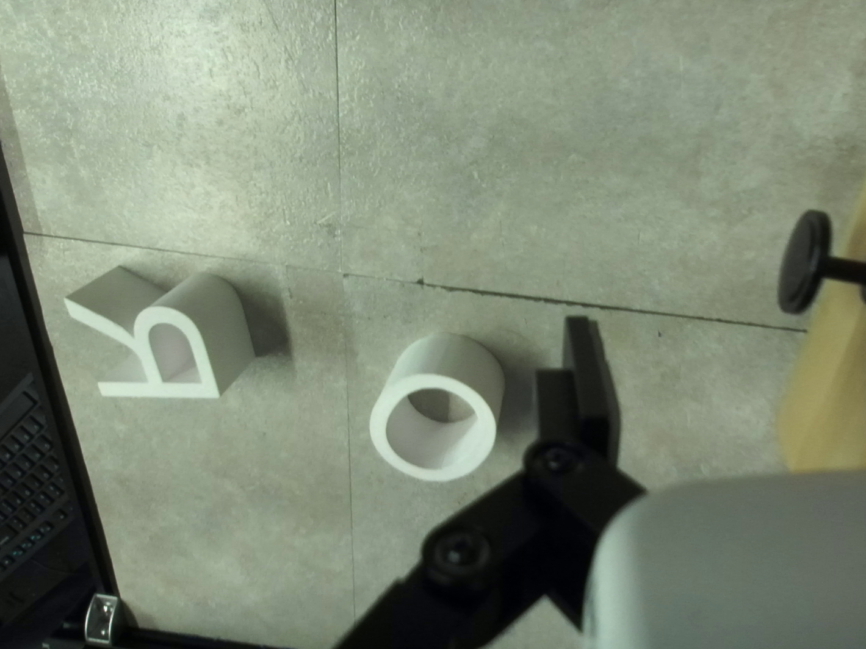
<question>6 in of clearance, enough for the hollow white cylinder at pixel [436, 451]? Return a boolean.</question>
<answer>True</answer>
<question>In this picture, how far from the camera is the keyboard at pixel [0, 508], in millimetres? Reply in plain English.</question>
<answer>The range from the camera to the keyboard at pixel [0, 508] is 677 mm.</answer>
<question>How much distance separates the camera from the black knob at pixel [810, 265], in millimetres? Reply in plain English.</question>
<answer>The black knob at pixel [810, 265] is at a depth of 178 mm.</answer>
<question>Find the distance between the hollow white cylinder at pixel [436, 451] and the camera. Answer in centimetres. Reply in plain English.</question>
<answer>Measured from the camera, the hollow white cylinder at pixel [436, 451] is 34.6 cm away.</answer>
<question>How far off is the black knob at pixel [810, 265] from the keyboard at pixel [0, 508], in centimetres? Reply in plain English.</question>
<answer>Measured point to point, the keyboard at pixel [0, 508] and the black knob at pixel [810, 265] are 81.8 cm apart.</answer>
